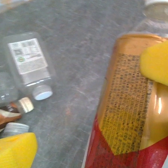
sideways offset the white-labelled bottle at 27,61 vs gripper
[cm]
Centering the tool tip on the white-labelled bottle at 27,61 calls for a sideways translation of 18.0cm left.
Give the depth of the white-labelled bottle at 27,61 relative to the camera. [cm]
The distance between the lens and the white-labelled bottle at 27,61 is 32.7cm.
